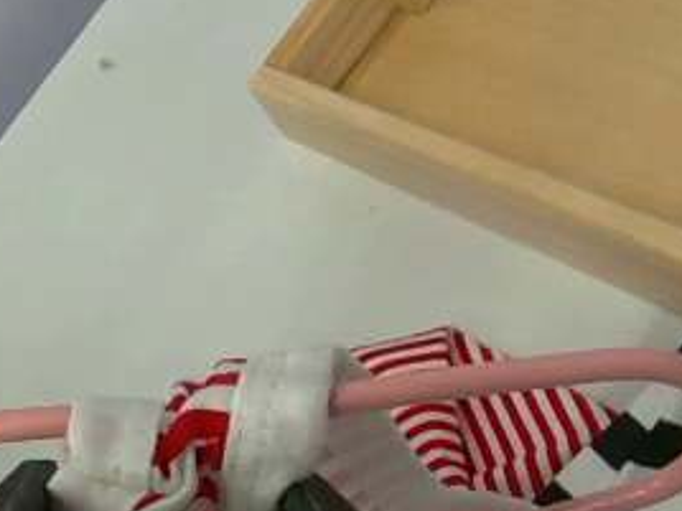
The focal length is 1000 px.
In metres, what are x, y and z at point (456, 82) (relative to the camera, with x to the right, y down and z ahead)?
(0.061, -0.094, 0.578)

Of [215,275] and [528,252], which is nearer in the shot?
[528,252]

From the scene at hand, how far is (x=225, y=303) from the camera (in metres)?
0.568

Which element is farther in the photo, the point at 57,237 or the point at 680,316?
the point at 57,237

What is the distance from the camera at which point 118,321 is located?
59.4 cm

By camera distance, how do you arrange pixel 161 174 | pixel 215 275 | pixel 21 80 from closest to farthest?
pixel 215 275 < pixel 161 174 < pixel 21 80

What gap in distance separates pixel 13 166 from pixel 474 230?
1.164 ft

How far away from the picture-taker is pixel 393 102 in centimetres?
58.8

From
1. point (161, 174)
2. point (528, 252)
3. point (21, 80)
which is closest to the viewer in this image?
point (528, 252)

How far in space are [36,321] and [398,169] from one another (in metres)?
0.252

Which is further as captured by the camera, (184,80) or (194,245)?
(184,80)

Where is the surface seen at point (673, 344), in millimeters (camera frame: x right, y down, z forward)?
(143, 40, 462)

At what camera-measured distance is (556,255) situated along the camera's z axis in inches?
19.60

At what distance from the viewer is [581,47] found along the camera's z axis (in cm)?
55.7

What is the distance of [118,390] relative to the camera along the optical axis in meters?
0.567

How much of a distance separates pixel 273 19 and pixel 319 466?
561 millimetres

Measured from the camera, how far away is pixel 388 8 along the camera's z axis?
2.001 feet

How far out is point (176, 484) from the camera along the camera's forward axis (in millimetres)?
133

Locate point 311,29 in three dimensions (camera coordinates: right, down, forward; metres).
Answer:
(-0.018, -0.126, 0.578)

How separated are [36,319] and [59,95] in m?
0.188

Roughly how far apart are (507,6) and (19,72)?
1.278 feet

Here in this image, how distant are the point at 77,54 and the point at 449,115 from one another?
1.029ft

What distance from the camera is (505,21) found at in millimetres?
586
